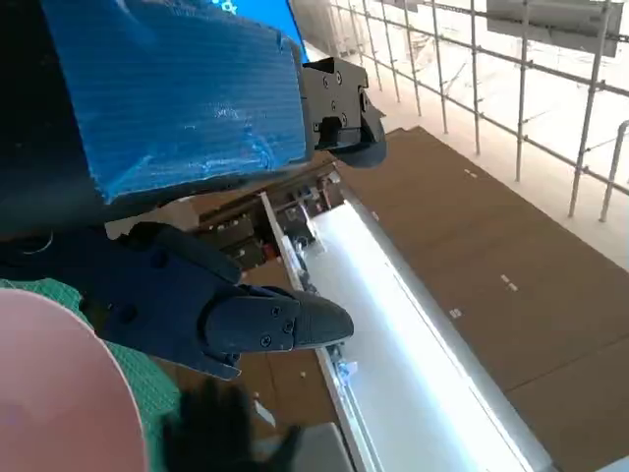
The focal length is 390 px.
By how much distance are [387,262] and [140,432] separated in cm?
219.6

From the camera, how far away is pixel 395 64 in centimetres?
414.0

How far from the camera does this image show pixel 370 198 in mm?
2815

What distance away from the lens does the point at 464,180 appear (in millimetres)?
2594

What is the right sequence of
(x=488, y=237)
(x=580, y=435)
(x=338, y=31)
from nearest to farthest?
1. (x=580, y=435)
2. (x=488, y=237)
3. (x=338, y=31)

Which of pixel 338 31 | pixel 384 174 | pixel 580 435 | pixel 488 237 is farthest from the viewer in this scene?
pixel 338 31

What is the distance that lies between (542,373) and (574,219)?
1332 millimetres

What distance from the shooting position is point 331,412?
1.672 m

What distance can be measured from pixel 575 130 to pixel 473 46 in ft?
3.481

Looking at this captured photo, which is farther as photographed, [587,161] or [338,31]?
[338,31]

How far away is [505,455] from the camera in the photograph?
158.7 centimetres

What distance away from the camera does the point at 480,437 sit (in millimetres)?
1694

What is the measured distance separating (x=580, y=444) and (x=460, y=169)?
1.815 m

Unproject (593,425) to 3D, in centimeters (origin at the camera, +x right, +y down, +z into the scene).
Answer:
(99.9, 66.7, 136.2)

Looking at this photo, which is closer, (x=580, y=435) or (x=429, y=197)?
(x=580, y=435)

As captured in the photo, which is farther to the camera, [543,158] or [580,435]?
[543,158]

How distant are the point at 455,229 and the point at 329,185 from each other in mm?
1286

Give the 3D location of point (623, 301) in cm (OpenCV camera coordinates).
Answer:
(133.6, 27.1, 164.3)

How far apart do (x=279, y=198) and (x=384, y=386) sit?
1.861 metres

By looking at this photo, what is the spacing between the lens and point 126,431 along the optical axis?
1.009ft

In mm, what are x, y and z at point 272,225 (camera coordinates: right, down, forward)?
(-304, -96, 2906)

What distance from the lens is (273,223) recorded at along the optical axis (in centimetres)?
291.6

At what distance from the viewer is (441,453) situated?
5.566 feet
